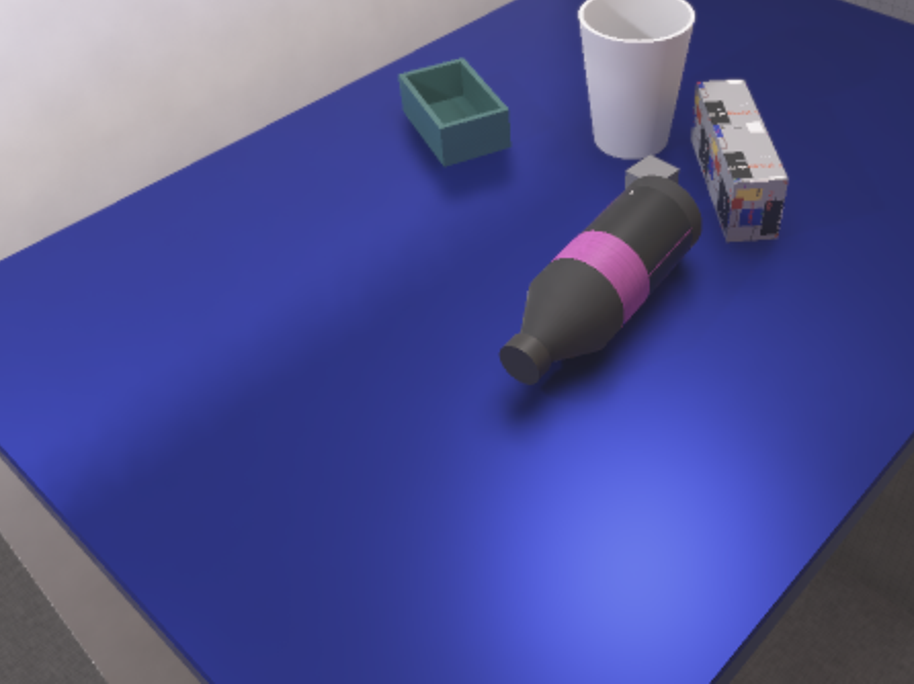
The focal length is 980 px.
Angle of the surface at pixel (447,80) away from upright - 0°
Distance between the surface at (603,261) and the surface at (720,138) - 6.8 in
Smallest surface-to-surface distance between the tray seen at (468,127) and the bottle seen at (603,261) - 5.8 in
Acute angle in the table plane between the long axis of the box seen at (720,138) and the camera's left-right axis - 89°
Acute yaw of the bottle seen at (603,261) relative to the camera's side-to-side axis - 52°
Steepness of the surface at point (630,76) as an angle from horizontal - 83°
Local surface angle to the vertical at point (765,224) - 0°
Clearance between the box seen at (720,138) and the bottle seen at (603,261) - 1.2 in
